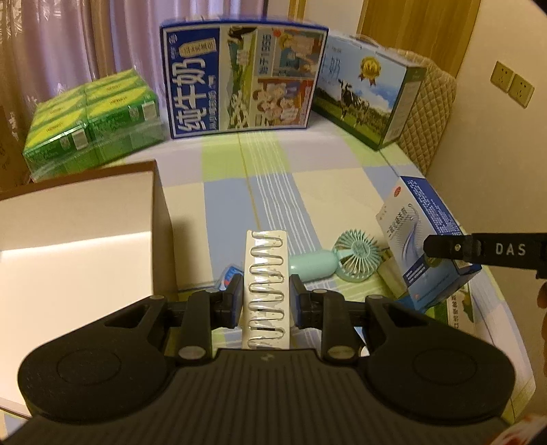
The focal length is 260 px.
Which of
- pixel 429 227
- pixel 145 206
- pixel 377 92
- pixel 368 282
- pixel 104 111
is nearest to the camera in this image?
pixel 429 227

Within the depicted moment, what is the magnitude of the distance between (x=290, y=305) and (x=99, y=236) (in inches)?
11.63

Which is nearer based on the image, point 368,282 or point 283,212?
point 368,282

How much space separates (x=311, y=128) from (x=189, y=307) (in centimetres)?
51.6

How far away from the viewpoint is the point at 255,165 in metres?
0.432

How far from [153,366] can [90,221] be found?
0.989 feet

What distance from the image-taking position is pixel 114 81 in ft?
1.405

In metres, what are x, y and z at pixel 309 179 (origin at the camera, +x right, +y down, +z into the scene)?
(0.071, -0.064, 0.424)

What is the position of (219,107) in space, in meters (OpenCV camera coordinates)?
(-0.089, -0.203, 0.433)

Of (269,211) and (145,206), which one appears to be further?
(269,211)

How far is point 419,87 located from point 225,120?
1.406 feet

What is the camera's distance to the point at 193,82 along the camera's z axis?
0.379m

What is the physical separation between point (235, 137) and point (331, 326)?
17.94 inches

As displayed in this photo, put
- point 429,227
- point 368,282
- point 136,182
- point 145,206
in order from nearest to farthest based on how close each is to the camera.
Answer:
point 429,227 → point 136,182 → point 145,206 → point 368,282

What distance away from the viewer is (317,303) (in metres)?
0.106

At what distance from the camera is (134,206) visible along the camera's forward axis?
0.279 meters

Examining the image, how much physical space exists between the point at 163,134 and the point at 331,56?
391 millimetres

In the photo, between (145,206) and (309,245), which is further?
(309,245)

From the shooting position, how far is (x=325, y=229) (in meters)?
0.361

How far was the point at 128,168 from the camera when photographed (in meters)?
0.239

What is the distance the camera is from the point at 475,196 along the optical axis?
720mm

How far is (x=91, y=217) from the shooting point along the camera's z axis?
0.268 meters

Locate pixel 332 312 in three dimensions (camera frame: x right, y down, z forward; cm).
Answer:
(2.3, 3.3, 8.4)
